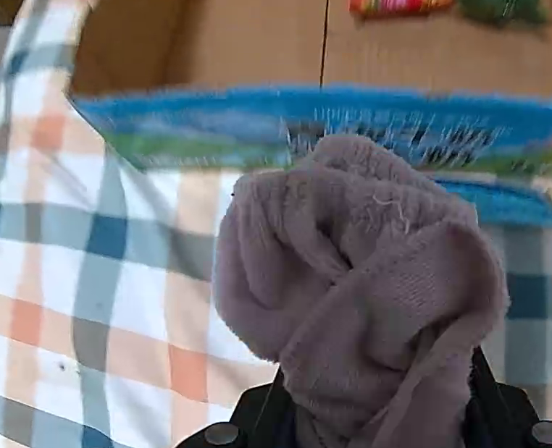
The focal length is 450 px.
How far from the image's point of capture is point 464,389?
0.081m

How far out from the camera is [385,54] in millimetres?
303

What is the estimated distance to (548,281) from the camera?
0.822 ft

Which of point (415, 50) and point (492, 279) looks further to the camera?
point (415, 50)

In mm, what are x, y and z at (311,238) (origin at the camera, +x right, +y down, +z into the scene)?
(7, 3, 86)

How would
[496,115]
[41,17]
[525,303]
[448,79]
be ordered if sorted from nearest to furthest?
[496,115] → [525,303] → [448,79] → [41,17]

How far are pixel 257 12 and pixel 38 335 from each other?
0.289m

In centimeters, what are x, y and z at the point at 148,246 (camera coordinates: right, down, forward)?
(-8.4, 1.4, 28.2)

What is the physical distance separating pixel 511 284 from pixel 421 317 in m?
0.215

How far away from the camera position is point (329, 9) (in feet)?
1.048

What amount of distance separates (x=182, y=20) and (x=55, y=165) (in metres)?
0.149

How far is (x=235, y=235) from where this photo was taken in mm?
94

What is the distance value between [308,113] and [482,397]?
0.506 feet

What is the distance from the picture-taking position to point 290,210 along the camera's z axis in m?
0.088

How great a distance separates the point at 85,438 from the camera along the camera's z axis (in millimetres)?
255

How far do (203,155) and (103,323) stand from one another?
0.414 ft

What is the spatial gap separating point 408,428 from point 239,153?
20.2 cm

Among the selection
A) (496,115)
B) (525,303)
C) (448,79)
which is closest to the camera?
(496,115)

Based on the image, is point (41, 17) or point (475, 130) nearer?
point (475, 130)

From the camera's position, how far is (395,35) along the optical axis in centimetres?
30.7

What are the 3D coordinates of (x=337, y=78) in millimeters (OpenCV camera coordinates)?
(41, -103, 302)

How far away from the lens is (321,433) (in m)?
0.088

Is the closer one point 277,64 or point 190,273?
point 190,273
